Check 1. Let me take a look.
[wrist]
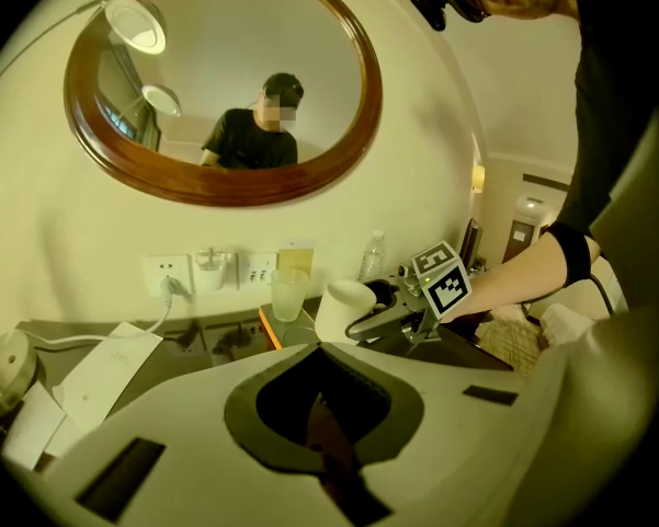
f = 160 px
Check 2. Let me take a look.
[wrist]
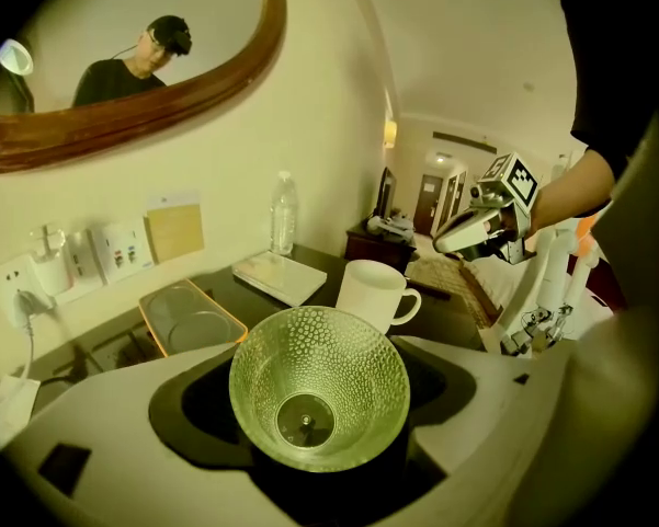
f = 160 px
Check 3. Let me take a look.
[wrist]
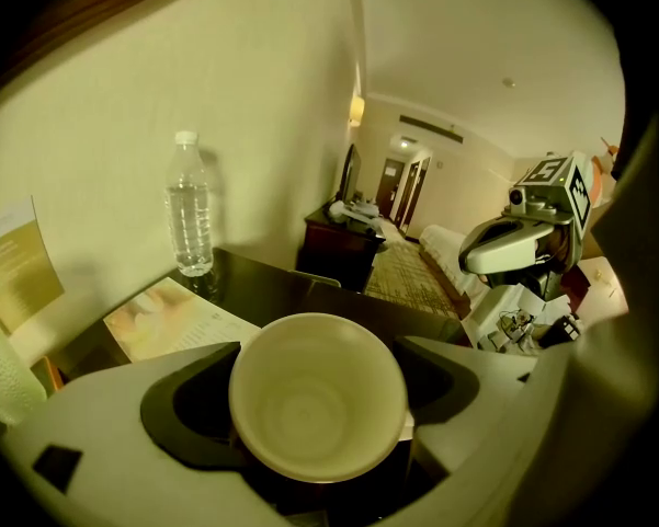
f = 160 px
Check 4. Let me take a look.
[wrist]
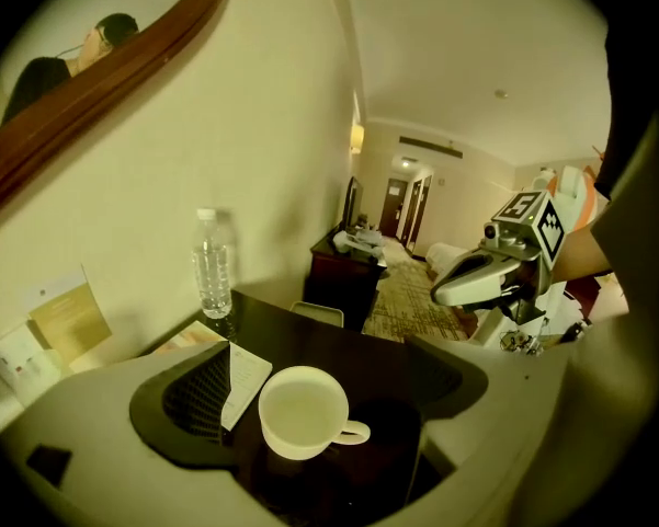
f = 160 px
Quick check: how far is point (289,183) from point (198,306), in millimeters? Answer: 544 millimeters
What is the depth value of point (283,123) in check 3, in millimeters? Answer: 439 millimeters
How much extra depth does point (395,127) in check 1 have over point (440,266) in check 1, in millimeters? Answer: 298 millimeters
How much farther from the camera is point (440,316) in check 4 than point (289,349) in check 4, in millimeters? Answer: 1503 millimeters
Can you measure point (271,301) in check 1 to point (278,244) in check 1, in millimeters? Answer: 154 millimeters
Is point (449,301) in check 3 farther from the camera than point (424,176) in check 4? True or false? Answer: false
